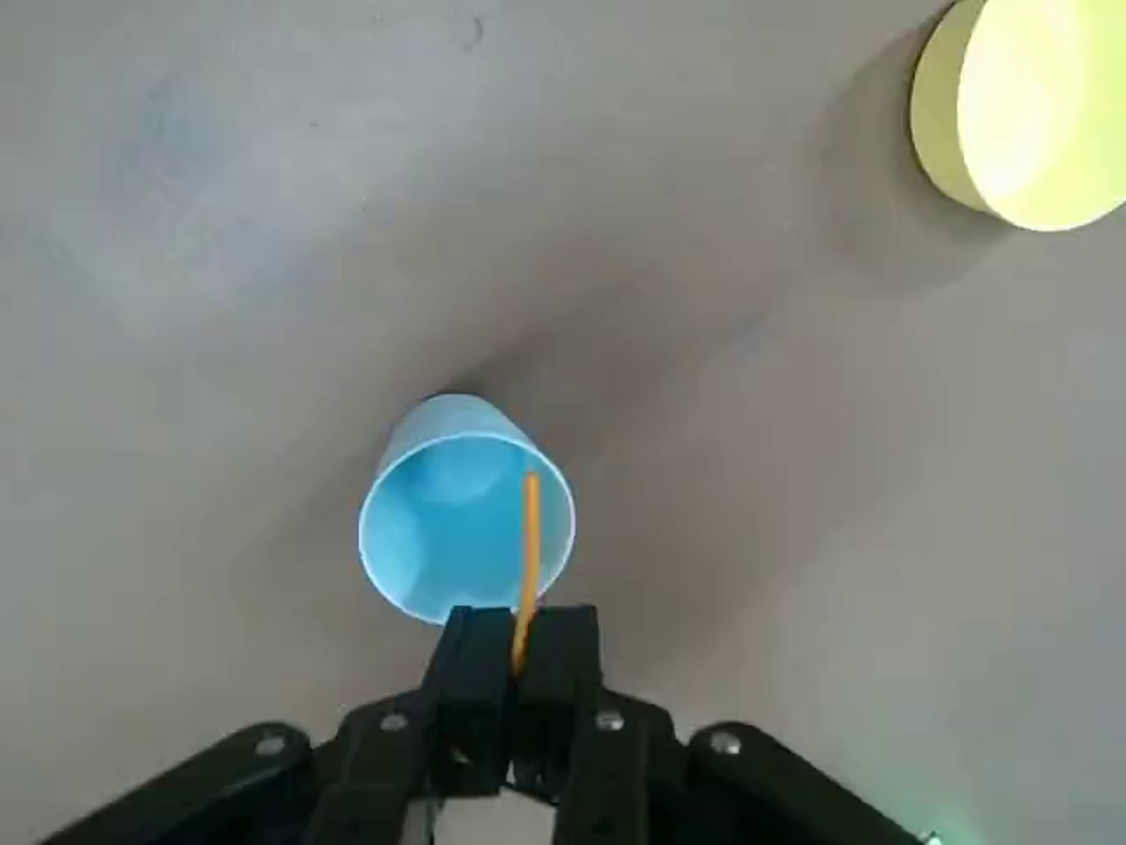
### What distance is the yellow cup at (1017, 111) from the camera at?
322 millimeters

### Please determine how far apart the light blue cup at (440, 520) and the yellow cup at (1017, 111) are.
334 millimeters

